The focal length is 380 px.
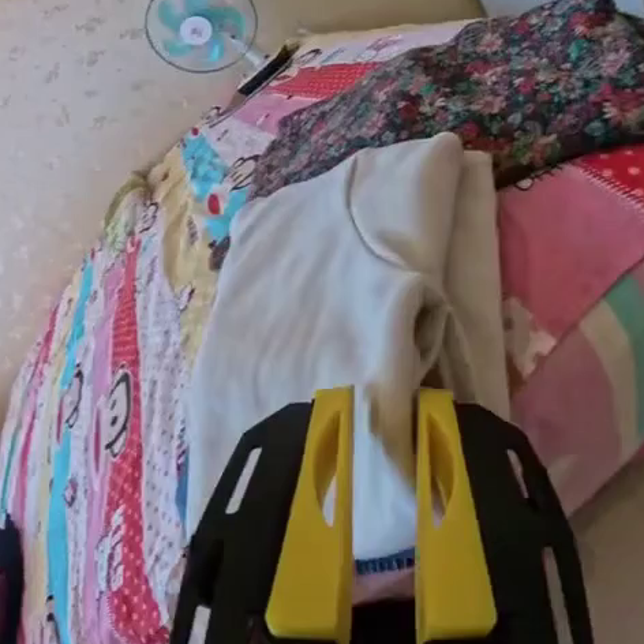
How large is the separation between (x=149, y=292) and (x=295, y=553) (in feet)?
2.68

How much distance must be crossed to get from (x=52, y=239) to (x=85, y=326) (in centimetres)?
80.1

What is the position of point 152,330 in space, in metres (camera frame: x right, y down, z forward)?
(-0.316, 0.007, 0.686)

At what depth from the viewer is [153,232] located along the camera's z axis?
1037 mm

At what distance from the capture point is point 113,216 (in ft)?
4.58

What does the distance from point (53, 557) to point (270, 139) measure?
0.97 metres

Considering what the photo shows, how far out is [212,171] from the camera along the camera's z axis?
0.96 m

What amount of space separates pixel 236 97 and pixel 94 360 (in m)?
1.07

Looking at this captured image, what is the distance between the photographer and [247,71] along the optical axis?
1300mm

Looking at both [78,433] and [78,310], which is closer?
[78,433]

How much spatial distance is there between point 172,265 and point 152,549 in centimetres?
55.4

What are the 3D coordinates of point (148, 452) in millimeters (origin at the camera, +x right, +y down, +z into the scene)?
(-250, 171, 492)

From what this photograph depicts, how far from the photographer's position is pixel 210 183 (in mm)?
911

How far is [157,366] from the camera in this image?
1.972 feet

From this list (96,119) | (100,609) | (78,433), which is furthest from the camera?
(96,119)

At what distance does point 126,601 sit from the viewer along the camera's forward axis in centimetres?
37.1

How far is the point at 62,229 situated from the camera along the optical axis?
5.220ft

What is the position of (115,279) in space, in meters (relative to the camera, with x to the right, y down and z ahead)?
(-0.646, -0.154, 1.131)

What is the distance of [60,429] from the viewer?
0.88 meters

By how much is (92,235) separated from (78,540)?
60.06 inches

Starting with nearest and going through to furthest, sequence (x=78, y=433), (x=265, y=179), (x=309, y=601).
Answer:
(x=309, y=601), (x=265, y=179), (x=78, y=433)

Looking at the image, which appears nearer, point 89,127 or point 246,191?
point 246,191

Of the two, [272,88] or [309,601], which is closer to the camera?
[309,601]
